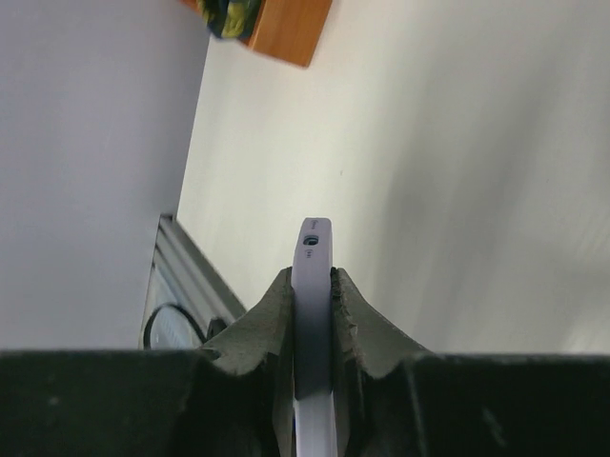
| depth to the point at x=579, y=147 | 0.16 metres |
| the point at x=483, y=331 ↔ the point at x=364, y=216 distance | 0.10 metres |
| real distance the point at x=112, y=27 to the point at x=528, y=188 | 0.45 metres |
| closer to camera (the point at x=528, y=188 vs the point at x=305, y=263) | the point at x=305, y=263 |
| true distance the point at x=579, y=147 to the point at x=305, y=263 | 0.12 metres |
